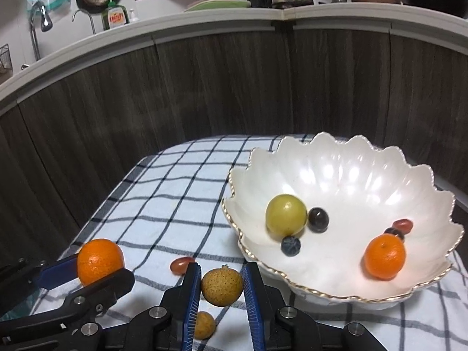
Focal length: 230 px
(1) Given the blueberry at (x=318, y=220) and the scalloped bowl, return the one farther from the camera.
Solution: The scalloped bowl is the more distant one.
(2) Can I get the width of the yellow-green round fruit at (x=285, y=210) (millimetres)?
Solution: About 46 mm across.
(3) The yellow-green round fruit at (x=285, y=210) and the blueberry at (x=318, y=220): distance (millimetres)?
Solution: About 46 mm.
(4) Depth to the yellow-green round fruit at (x=285, y=210), please. (Unit: millimetres)
Solution: About 237 mm from the camera.
(5) What's the length of the vector from the scalloped bowl at (x=366, y=188) to the small tan fruit at (x=205, y=329) (millimetres)?
Solution: Roughly 288 mm in a straight line.
